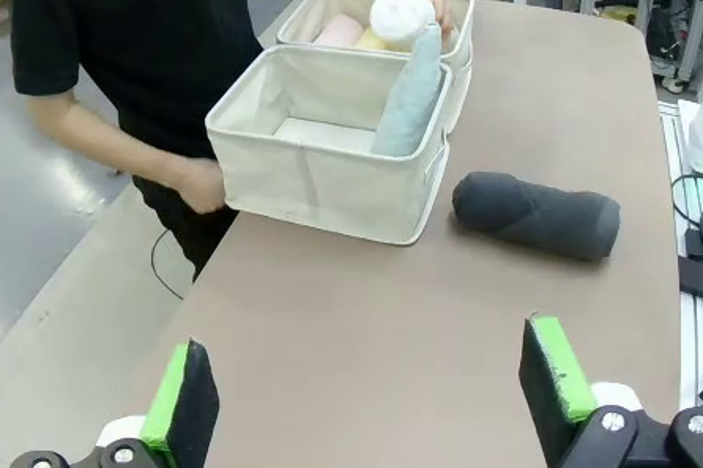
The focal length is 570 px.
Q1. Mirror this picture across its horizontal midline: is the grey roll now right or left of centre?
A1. Right.

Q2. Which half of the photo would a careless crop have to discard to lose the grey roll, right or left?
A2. Right.

